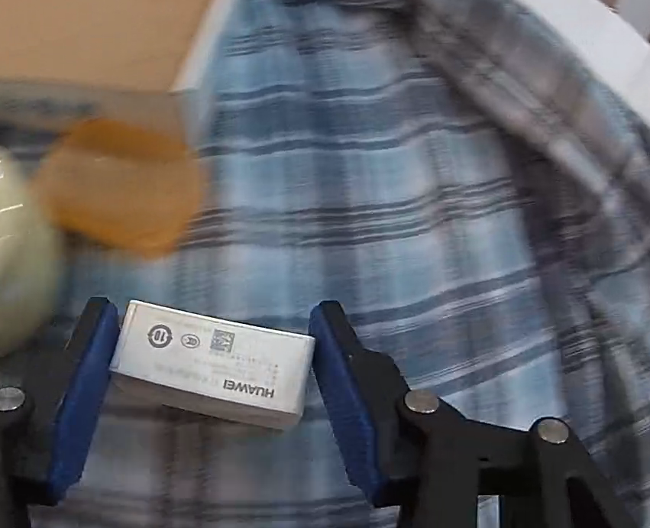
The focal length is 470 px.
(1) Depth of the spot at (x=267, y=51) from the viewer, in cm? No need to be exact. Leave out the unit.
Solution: 21
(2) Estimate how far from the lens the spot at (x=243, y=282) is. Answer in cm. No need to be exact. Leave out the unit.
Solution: 16
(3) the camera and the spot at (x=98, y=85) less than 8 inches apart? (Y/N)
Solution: Y
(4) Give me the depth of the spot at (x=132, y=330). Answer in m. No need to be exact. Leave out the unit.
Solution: 0.11
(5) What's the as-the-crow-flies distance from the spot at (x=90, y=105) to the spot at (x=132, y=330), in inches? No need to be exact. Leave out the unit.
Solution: 4
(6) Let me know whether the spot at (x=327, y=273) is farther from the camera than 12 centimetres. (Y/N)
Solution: Y
